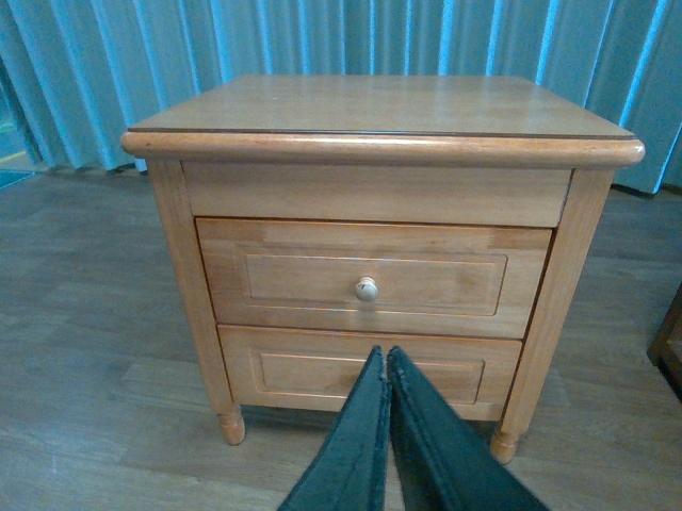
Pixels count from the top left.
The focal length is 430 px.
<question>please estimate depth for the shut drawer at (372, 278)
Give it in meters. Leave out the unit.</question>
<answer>0.471</answer>
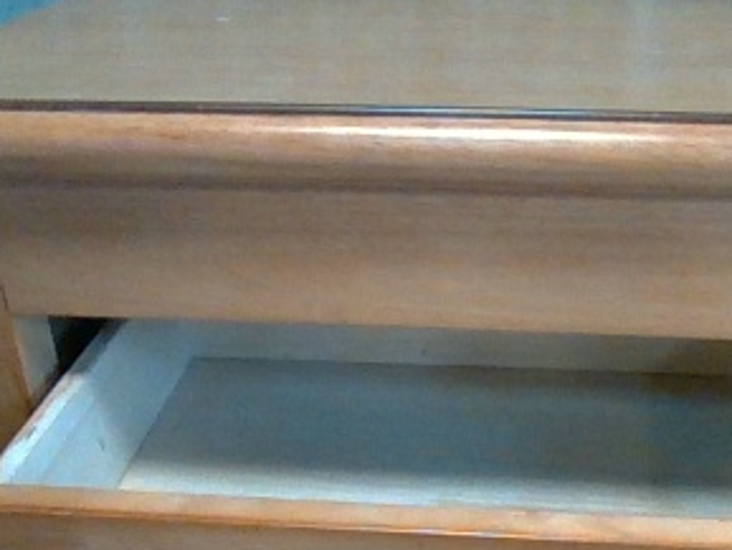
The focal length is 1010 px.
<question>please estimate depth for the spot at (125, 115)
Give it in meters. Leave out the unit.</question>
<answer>0.384</answer>
